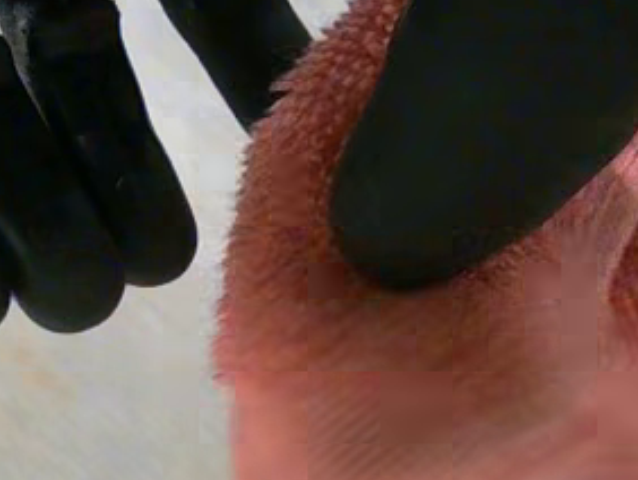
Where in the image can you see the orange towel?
[526, 358]

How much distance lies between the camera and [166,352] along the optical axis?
1.830ft

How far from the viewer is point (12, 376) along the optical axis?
0.554m

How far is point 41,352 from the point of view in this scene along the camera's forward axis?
560 millimetres

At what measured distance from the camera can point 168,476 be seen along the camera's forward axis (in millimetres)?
525

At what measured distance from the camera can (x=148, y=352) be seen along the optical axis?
0.558m

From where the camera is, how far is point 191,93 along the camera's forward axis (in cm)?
63.5

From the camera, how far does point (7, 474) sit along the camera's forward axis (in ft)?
1.734
